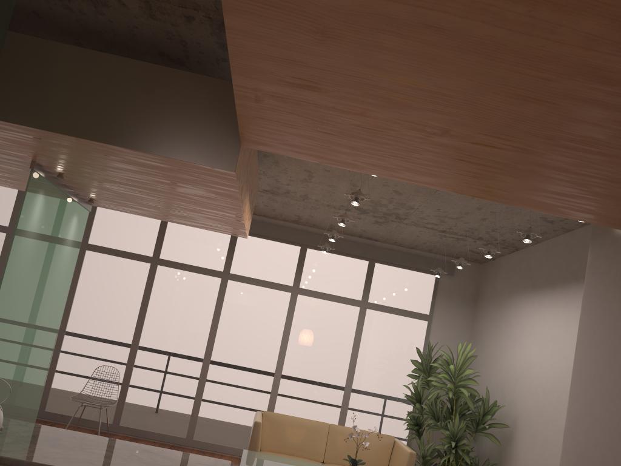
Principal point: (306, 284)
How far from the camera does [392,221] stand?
21.8 feet

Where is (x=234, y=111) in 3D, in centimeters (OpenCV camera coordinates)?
(-45, -110, 338)

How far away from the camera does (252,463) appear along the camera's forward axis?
4.72 m

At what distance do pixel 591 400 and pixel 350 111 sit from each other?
8.20 feet

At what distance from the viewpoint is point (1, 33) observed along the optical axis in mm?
3271

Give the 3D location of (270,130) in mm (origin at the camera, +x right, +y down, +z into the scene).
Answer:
(-205, -872, 3015)

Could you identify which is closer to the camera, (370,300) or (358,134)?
(358,134)

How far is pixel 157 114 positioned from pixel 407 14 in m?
2.00

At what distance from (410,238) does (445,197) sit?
1.93 meters

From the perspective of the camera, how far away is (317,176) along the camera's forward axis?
5.54 m

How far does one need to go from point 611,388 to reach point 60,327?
6.69 metres

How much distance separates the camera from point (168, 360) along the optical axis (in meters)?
7.48

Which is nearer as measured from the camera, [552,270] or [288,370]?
[552,270]

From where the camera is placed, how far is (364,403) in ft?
25.0

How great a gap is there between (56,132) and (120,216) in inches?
178

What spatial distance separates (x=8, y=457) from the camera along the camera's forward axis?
2391 mm

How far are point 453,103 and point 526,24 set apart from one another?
0.59m

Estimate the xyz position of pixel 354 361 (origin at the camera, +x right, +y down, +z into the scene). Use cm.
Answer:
(68, 110, 766)

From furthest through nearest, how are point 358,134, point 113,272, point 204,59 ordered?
point 113,272
point 204,59
point 358,134

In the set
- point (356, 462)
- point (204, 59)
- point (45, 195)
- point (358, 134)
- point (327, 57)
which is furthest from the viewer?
point (356, 462)

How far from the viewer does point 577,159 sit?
2.61 metres

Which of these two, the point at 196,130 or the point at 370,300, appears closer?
the point at 196,130

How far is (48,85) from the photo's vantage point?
10.9 ft
